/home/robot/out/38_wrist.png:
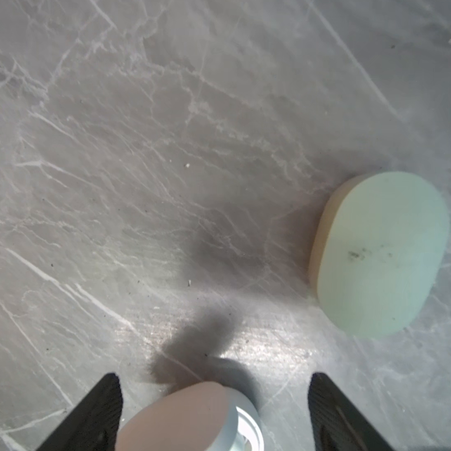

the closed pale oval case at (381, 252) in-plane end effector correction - right: 60 mm; up: 36 mm
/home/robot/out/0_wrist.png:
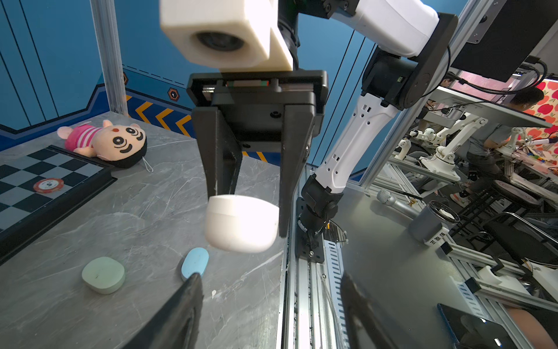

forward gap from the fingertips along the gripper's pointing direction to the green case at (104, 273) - 149 mm
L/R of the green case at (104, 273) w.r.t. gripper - left
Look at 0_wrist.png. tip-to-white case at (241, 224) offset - left: 14 mm; up: 22 mm; forward: 14 mm
